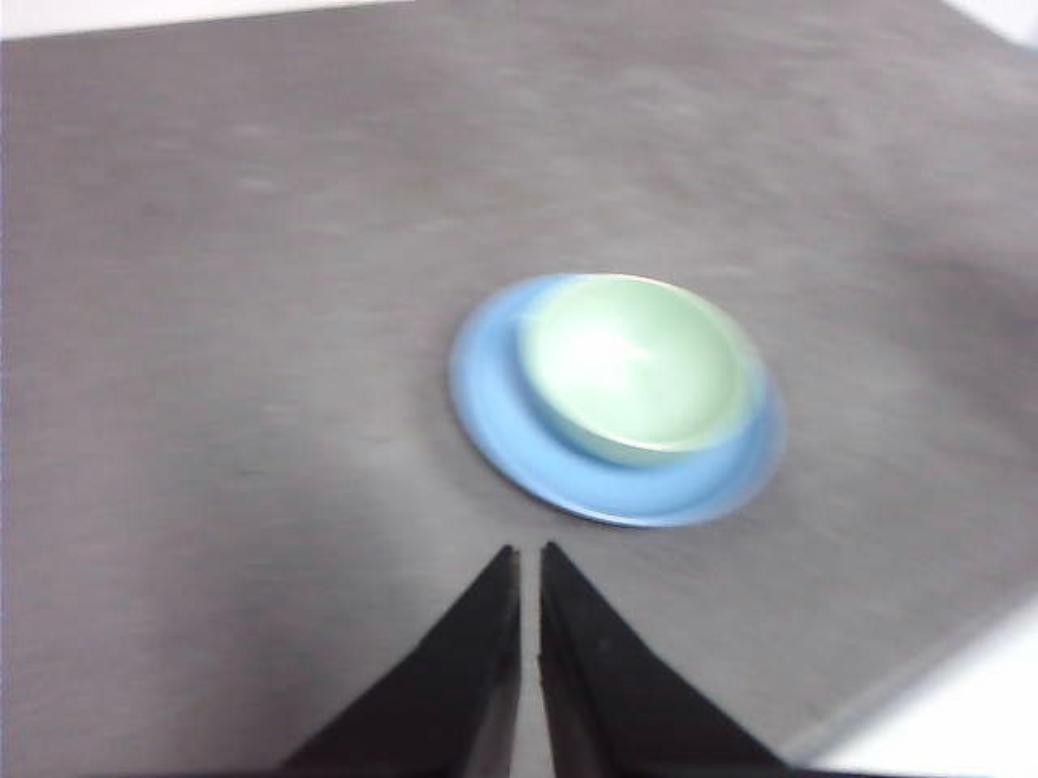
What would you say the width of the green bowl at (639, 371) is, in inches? It's about 5.5in across.
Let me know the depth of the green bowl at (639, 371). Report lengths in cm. Looks like 49.3cm.
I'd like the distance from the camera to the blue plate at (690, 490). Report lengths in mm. It's about 442mm away.
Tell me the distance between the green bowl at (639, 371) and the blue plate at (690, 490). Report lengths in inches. About 3.6in, straight-line.
